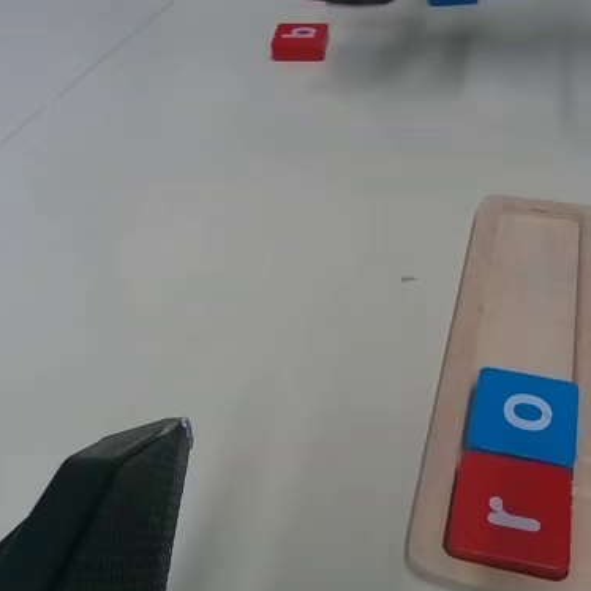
### To hold on to the red tile at (511, 514) for as long as possible while panning, which way should the camera go, left or right? Return JSON.
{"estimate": "right"}

### In pixel coordinates where y counts downward from the top row, which of the red tile at (511, 514) or the blue tile at (525, 414) has the larger y value? Return JSON.
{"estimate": "the red tile"}

### To put the red tile at (511, 514) dead centre, is aiming the camera a bit more to the right the correct fix? Return JSON.
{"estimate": "yes"}

### Sweeping your gaze up the frame from its lower edge, which would you notice first, the blue tile at (525, 414) or the red tile at (511, 514)? Return JSON.
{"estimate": "the red tile"}

